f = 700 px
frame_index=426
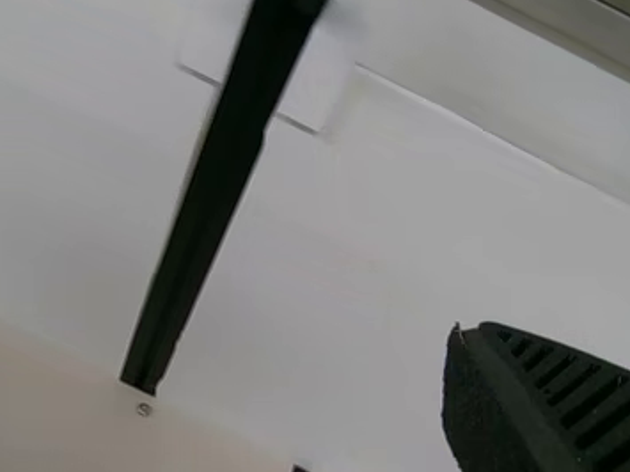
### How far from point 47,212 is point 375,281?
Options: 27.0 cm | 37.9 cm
27.0 cm

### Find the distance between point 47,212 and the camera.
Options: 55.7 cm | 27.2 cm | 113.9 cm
55.7 cm

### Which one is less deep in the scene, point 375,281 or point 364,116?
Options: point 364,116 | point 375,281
point 364,116

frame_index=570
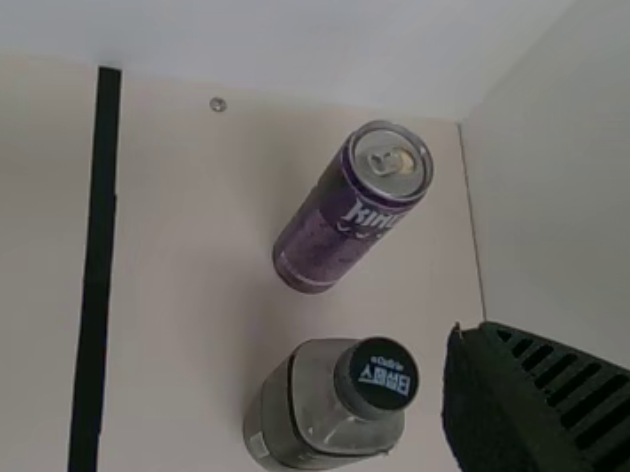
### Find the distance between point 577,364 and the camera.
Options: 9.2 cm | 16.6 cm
9.2 cm

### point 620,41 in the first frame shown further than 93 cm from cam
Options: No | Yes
No

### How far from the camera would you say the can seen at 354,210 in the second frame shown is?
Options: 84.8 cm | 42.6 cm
42.6 cm

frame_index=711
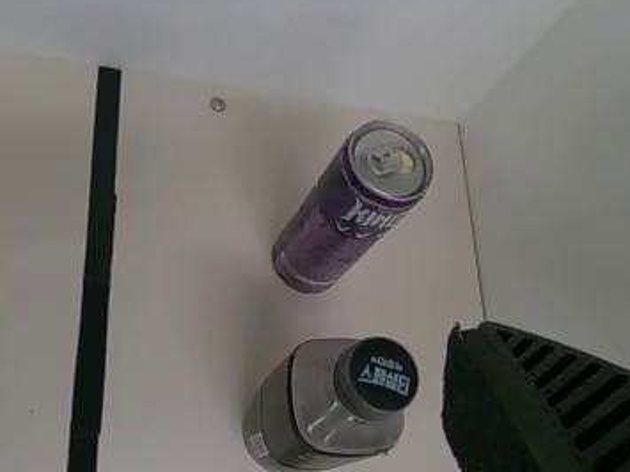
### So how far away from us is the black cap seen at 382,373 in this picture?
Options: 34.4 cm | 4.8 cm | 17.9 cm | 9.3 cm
34.4 cm

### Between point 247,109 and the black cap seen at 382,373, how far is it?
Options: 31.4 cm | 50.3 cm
31.4 cm

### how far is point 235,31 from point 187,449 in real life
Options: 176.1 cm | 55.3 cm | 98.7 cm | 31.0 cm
31.0 cm

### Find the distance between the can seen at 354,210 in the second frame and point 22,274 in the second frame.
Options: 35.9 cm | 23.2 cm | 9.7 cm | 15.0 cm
23.2 cm

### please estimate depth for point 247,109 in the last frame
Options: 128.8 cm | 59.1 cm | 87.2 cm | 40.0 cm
59.1 cm

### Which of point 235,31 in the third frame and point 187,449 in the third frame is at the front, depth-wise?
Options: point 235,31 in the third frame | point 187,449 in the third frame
point 187,449 in the third frame

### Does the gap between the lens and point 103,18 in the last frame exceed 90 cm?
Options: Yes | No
No

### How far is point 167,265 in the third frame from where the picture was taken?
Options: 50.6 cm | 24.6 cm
50.6 cm

